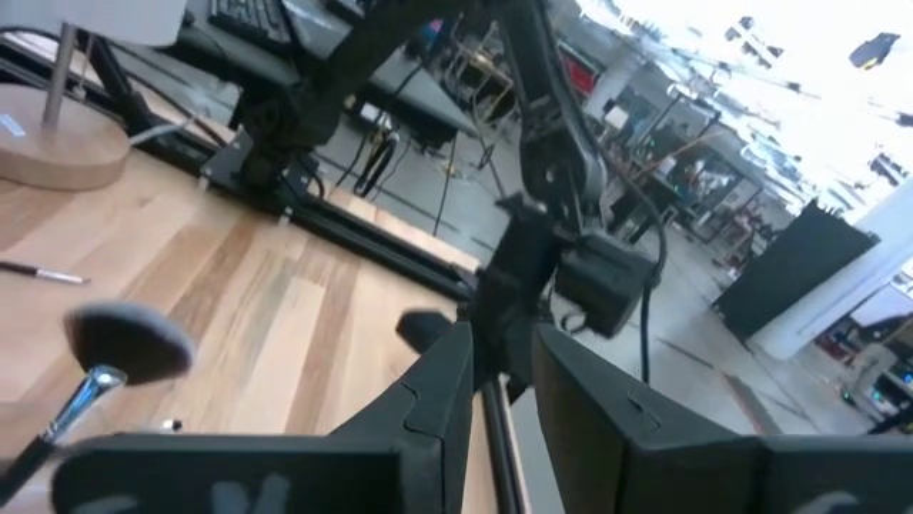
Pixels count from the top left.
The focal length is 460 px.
Left/right offset of the handle seen at (x=30, y=461) with respect to the end effector?

Estimate: 23.1 cm to the left.

How far away from the viewer does the handle seen at (x=30, y=461) sit?

About 23.7 cm.

To line the tool tip up with the handle seen at (x=30, y=461), do you move up or down in the image?

Down, toward the handle seen at (x=30, y=461).

